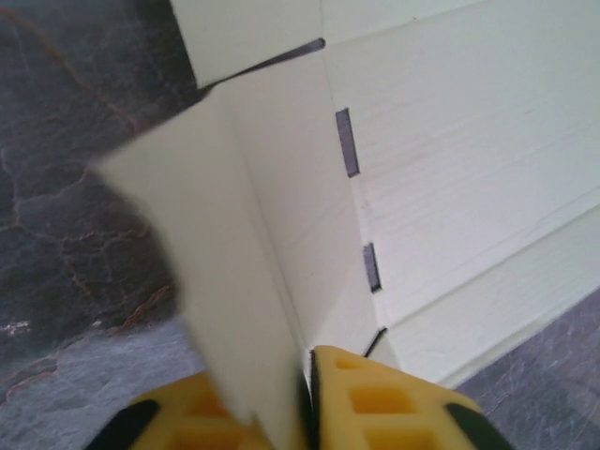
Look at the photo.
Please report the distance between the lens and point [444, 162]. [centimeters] 12.9 cm.
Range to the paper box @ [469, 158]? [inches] 5.3 in.
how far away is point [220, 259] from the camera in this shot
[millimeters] 102 mm.
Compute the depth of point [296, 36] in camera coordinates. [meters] 0.094 m.
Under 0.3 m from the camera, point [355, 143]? Yes.
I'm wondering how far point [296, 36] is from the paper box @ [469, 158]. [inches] 3.1 in.
